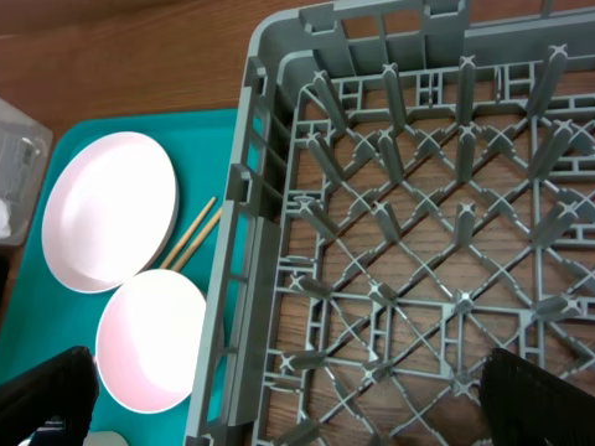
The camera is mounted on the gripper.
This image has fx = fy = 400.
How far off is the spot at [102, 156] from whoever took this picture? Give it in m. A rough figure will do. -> I'd estimate 0.48 m.
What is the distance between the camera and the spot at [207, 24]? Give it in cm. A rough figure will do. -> Approximately 51 cm.
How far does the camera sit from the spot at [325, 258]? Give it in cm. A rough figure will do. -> The depth is 36 cm.
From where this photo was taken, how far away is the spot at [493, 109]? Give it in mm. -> Roughly 343 mm.
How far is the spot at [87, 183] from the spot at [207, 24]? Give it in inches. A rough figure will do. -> About 10 in.
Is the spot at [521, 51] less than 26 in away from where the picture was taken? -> Yep
